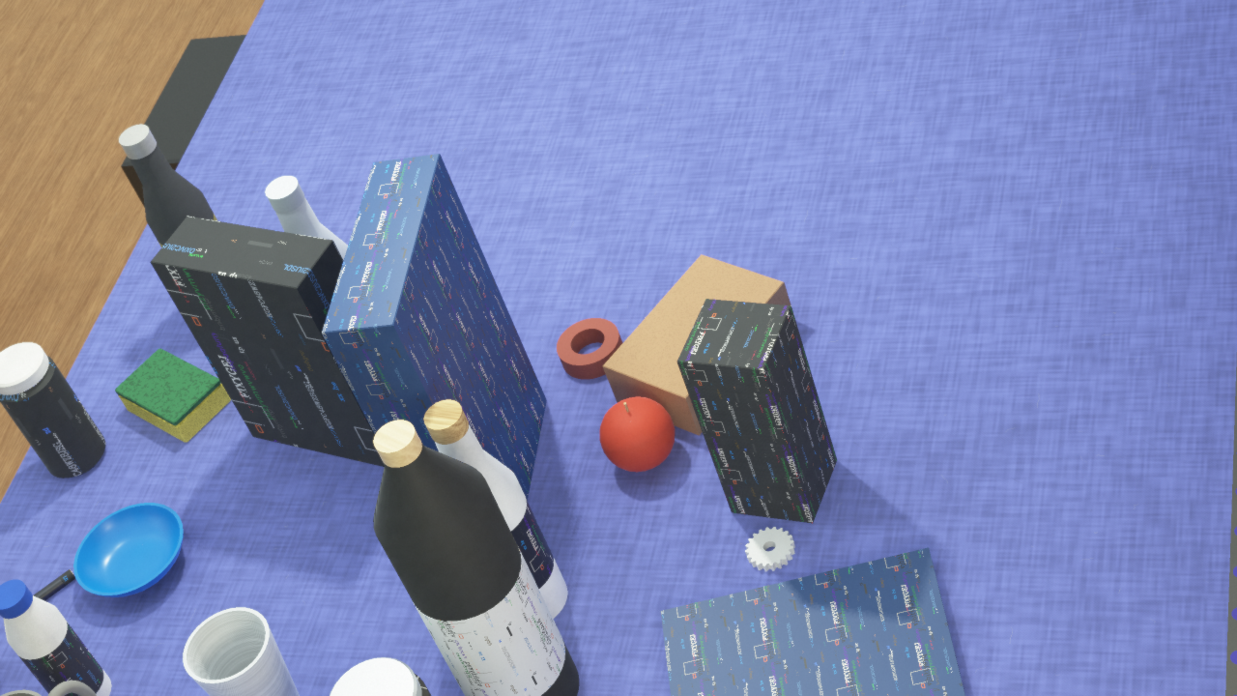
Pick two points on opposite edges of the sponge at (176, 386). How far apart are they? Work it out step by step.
Actual span ~ 7.0 cm
Endpoints: (155, 426), (190, 363)
Span in the image = sqrt((190 - 155)**2 + (426 - 363)**2) = 72 px
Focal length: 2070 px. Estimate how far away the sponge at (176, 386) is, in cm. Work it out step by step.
Distance from the camera = focal length * actual span / span in the image = 2070 * 7.0 / 72 = 201.2 cm
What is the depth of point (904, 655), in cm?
155.4
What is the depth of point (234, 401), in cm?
190.3
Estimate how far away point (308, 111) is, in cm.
228.3
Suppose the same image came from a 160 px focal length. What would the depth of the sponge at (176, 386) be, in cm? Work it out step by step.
Distance from the camera = focal length * actual span / span in the image = 160 * 7.0 / 72 = 15.6 cm
